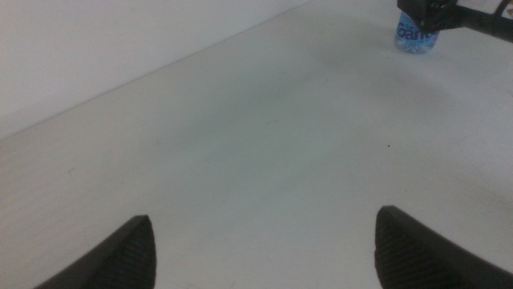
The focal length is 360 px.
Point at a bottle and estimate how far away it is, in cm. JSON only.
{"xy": [415, 38], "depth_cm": 55.0}
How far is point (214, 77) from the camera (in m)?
0.595
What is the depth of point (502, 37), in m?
0.425
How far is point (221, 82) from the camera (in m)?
0.584
